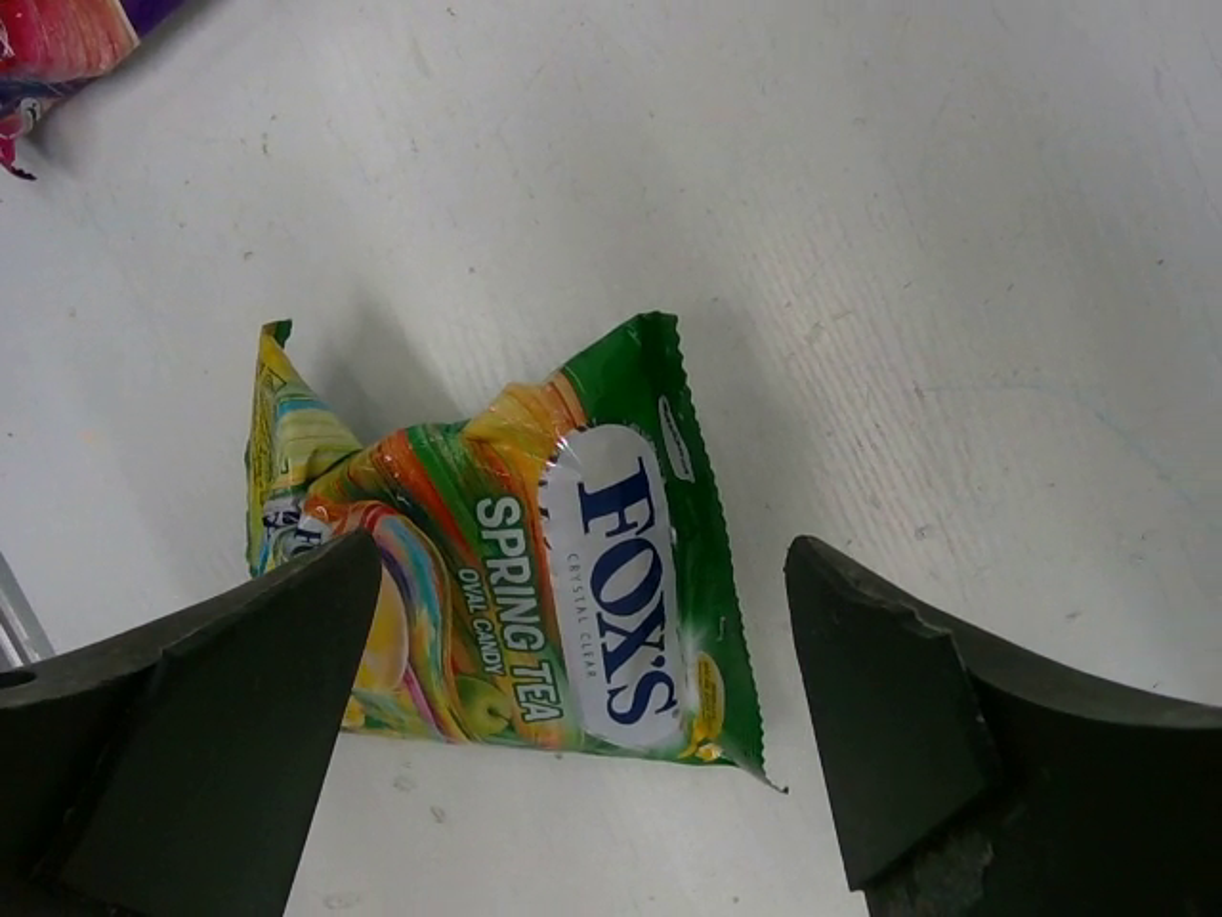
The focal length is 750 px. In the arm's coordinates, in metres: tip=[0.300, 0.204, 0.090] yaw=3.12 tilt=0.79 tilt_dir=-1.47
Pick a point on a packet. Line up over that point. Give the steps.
Packet: at (558, 612)
Going straight down, the gripper lands at: (599, 527)
Offset right in the picture ≈ -0.011 m
Offset up in the picture ≈ -0.022 m
Picture right, in the arm's axes = (cos(yaw), sin(yaw)) = (cos(3.12), sin(3.12)) = (-1.000, 0.022)
Picture up, in the arm's axes = (-sin(yaw), cos(yaw)) = (-0.022, -1.000)
Move = offset right · picture right + offset up · picture up = -0.011 · (-1.000, 0.022) + (-0.022) · (-0.022, -1.000) = (0.011, 0.022) m
New position = tip + move = (0.300, 0.204) + (0.011, 0.022) = (0.311, 0.226) m
Length of the move = √(0.011² + 0.022²) = 0.025 m
Lined up before moving (within 0.02 m)? 0.025 ≥ 0.02, so no
